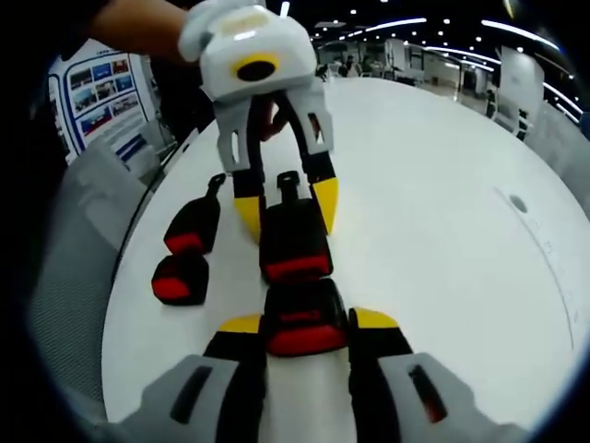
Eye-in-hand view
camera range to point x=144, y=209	27.0 cm.
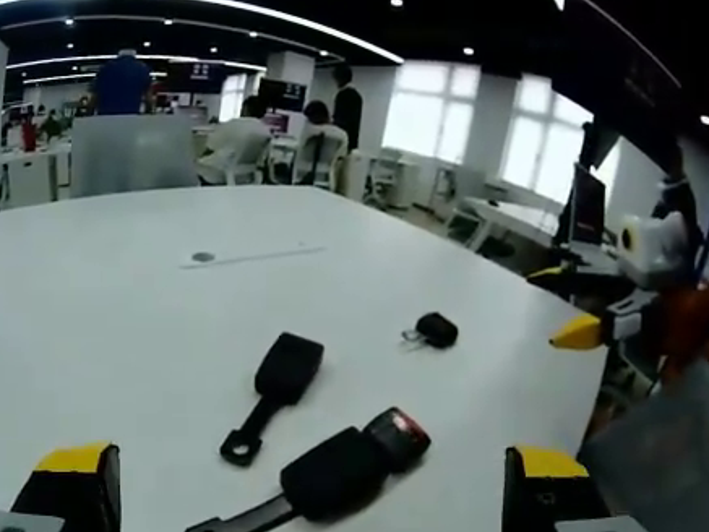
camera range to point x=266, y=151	285.1 cm.
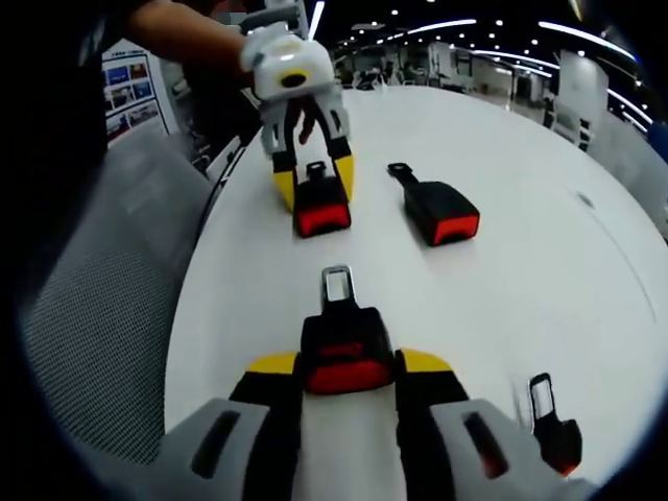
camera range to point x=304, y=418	10.0 cm.
